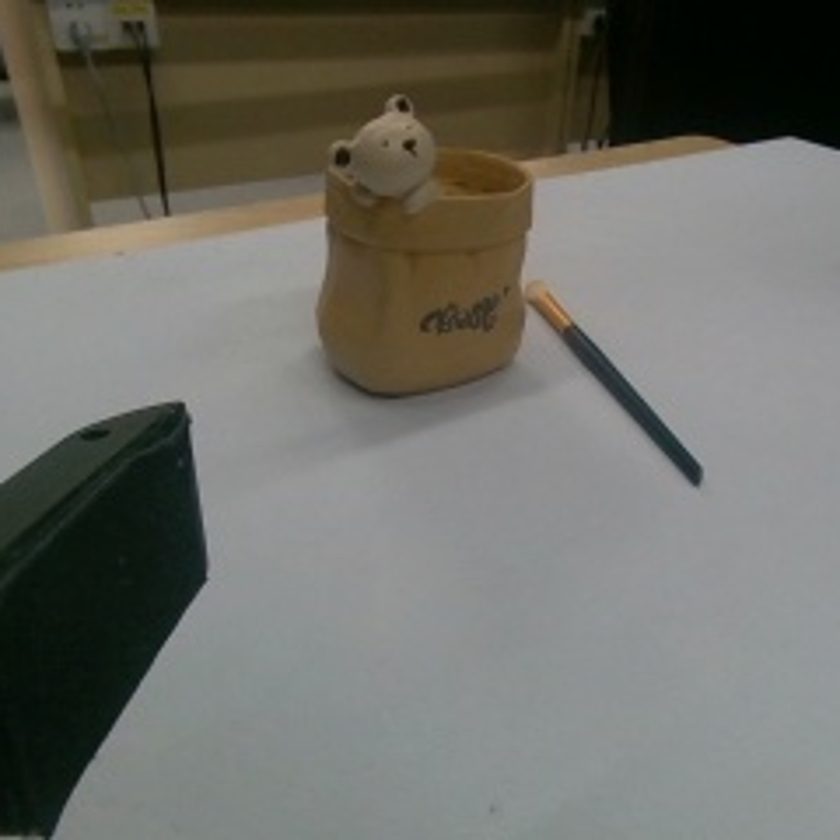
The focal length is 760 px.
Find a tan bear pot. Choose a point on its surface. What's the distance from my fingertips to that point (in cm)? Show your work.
Where the fingertips would meet: pixel (565, 462), depth ≈ 11.2 cm
Tan bear pot: pixel (421, 285), depth ≈ 26.8 cm
Ahead = object depth − fingertip depth = 26.8 − 11.2 = 15.6 cm
Right of the fingertips ≈ -3.6 cm
Down from the fingertips ≈ -5.3 cm
Distance = √(ahead² + right² + down²) = √(15.6² + (-3.6)² + (-5.3)²) = 16.9 cm
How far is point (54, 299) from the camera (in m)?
0.343
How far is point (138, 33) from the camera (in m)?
1.338
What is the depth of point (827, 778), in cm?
17.1
